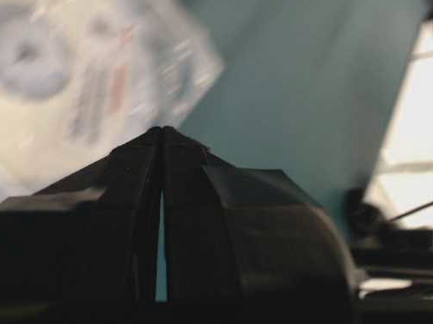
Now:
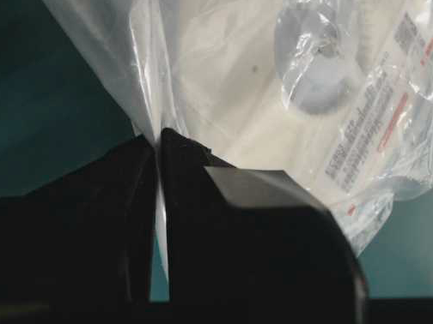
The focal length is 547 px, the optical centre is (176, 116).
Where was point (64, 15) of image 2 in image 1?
out of view
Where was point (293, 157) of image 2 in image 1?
[56, 129]
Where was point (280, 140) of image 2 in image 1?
[39, 120]
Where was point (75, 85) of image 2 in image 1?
out of view
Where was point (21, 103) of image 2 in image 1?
out of view
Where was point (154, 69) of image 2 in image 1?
out of view
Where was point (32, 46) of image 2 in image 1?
out of view
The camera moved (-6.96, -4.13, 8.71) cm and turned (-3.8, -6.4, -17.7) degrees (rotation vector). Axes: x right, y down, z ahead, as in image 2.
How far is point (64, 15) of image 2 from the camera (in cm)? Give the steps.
Same point in image 1: out of view, so can't triangulate
Depth ≈ 15.8 cm
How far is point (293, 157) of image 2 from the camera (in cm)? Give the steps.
Same point in image 1: (56, 129)
Lens distortion: small
Without the rotation = (56, 129) rotated by (3.8, 6.4, 17.7) degrees = (125, 66)
Shift in x = 125 - 293 = -168 px
Pixels from centre = 125 - 176 = -51 px
Depth = (focal length × move right - pixels from centre × move ahead) / shift = (547 × (-6.96) - (-51) × 8.71) / (-168) = (-3807.12 - (-444.21)) / (-168) = -3362.91 / (-168) = 20.0 cm
